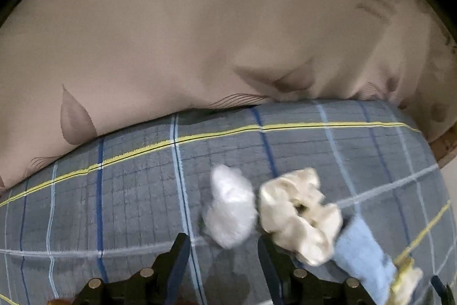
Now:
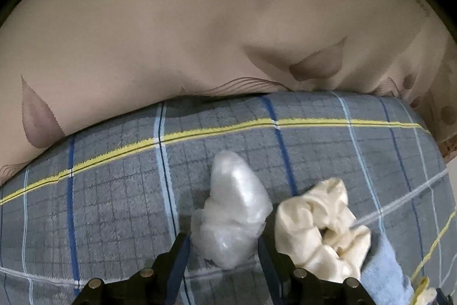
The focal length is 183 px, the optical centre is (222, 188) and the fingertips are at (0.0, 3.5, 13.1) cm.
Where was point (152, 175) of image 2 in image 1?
[168, 166]
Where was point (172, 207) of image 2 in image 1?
[183, 190]
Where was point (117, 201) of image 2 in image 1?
[140, 186]
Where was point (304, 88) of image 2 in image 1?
[289, 98]
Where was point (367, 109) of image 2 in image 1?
[345, 112]
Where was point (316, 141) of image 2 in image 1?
[295, 141]
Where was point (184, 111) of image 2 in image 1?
[192, 120]
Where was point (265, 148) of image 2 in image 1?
[253, 146]
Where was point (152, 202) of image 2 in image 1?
[168, 187]
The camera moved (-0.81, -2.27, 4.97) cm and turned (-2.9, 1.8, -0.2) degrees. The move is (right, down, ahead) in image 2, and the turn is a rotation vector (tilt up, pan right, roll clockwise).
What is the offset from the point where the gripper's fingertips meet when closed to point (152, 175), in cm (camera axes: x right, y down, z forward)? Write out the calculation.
Same point in image 1: (168, 166)
Lens distortion: small
Corrected for the turn = (168, 166) rotated by (2.9, -1.8, 0.2) degrees = (161, 156)
Parallax in y = 156 - 175 = -19 px
Pixels from centre = 156 - 188 = -32 px
Depth = (focal length · move down - pixels from centre · move ahead) / parallax = (183 · (-2.27) - (-32) · 4.97) / (-19) = (-415.41 - (-159.04)) / (-19) = -256.37 / (-19) = 13.5 cm
Right of the camera ≈ -5.5 cm
Down from the camera ≈ -1.0 cm
Offset = (right, down, depth) - fingertips = (-5.5, -1.0, 13.5) - (0.0, 3.5, 13.1) = (-5.5, -4.5, 0.4) cm
Between the fingers? no
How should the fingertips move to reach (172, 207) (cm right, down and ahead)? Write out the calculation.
Same point in image 1: (183, 190)
Lens distortion: small
Corrected for the turn = (183, 190) rotated by (2.9, -1.8, 0.2) degrees = (177, 181)
Parallax in y = 181 - 207 = -26 px
Pixels from centre = 181 - 188 = -7 px
Depth = (focal length · move down - pixels from centre · move ahead) / parallax = (183 · (-2.27) - (-7) · 4.97) / (-26) = (-415.41 - (-34.79)) / (-26) = -380.62 / (-26) = 14.6 cm
Right of the camera = (x - centre x) · depth / focal length = (172 - 222) · 14.6 / 183 = -4.0 cm
Down from the camera = (y - centre y) · depth / focal length = (207 - 188) · 14.6 / 183 = 1.5 cm
Offset = (right, down, depth) - fingertips = (-4.0, 1.5, 14.6) - (0.0, 3.5, 13.1) = (-4.0, -2.0, 1.5) cm
Between the fingers? no
